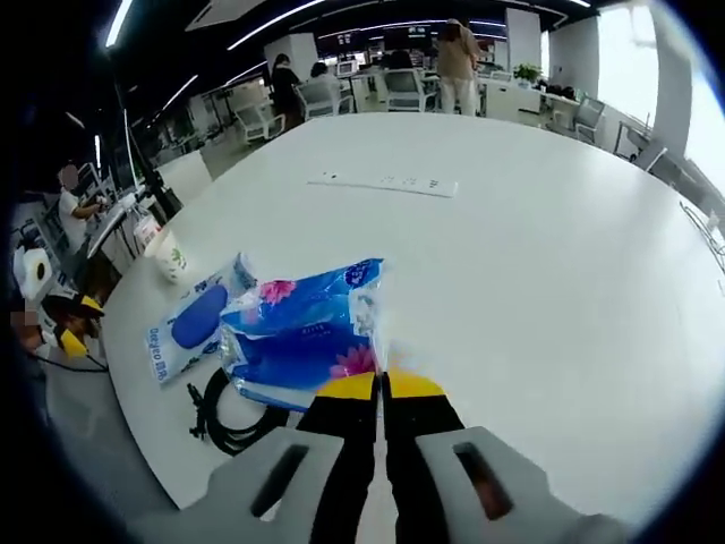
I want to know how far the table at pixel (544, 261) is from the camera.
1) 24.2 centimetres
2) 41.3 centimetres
1
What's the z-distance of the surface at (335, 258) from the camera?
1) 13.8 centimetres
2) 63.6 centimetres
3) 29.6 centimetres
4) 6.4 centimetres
3
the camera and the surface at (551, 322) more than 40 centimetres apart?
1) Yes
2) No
2
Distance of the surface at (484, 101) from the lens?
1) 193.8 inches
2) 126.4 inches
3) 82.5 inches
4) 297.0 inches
3
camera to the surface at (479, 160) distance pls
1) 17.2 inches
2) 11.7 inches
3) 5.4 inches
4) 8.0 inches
1
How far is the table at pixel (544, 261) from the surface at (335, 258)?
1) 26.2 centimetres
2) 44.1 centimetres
1
